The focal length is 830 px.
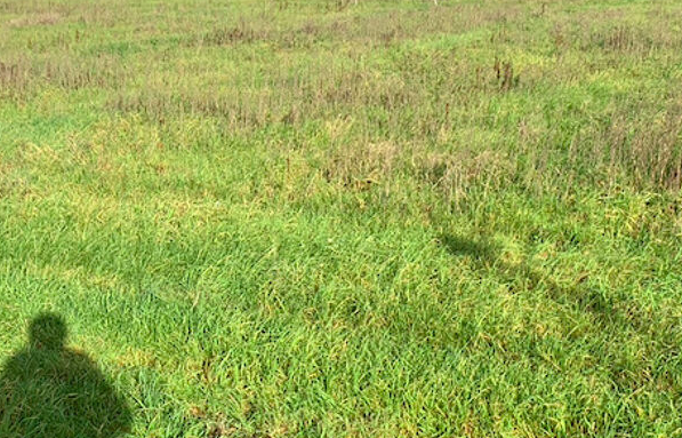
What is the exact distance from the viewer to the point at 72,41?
60.7 feet

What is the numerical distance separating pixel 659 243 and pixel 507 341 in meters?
1.89

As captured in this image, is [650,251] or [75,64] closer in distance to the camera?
[650,251]

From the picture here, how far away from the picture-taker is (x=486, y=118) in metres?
9.82

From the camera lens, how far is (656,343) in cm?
449

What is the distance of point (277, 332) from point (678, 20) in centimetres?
1675

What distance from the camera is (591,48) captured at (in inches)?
584

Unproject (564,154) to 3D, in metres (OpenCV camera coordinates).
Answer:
(2.18, -0.61, 8.10)

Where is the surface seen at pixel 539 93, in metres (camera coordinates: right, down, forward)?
(2.67, -1.66, 11.23)

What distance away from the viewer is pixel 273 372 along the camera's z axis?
431cm

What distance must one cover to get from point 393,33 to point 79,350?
14131 millimetres

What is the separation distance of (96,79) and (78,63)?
1.51 m

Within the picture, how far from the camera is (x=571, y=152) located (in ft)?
25.3

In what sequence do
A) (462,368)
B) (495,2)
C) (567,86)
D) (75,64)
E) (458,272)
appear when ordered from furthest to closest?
(495,2)
(75,64)
(567,86)
(458,272)
(462,368)

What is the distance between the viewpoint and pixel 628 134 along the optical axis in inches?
329

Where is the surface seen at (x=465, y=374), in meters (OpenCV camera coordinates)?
(0.64, 0.80, 4.20)

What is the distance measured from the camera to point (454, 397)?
4.01 meters

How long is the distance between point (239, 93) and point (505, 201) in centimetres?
552

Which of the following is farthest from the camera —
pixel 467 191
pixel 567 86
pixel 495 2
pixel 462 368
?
pixel 495 2

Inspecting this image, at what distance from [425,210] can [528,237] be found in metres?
0.94

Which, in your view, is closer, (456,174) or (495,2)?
(456,174)

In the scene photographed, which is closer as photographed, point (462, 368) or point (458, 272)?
point (462, 368)

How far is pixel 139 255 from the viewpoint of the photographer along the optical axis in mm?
5970
